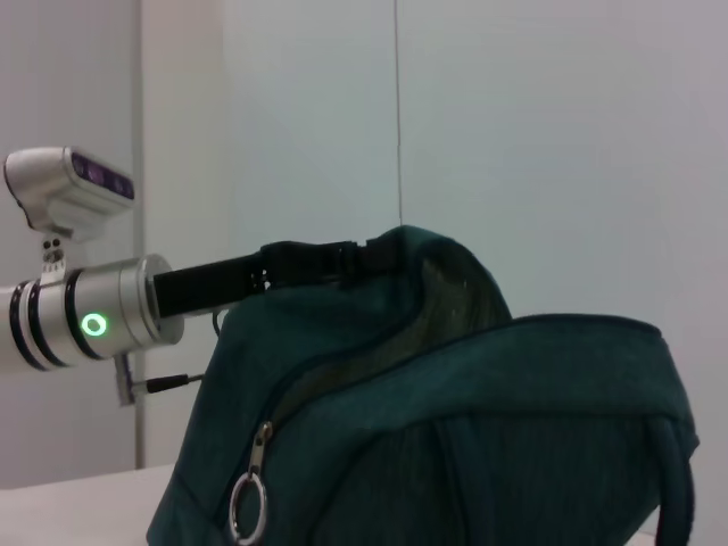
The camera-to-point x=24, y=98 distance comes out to 126.8 cm.
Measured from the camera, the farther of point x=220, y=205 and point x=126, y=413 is point x=126, y=413.
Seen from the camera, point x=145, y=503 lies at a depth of 62.3 cm.
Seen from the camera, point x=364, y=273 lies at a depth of 38.1 cm.
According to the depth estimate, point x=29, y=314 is 40.2 cm from the camera.
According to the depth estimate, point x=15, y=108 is 126.1 cm from the camera.
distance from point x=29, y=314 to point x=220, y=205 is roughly 71.7 cm
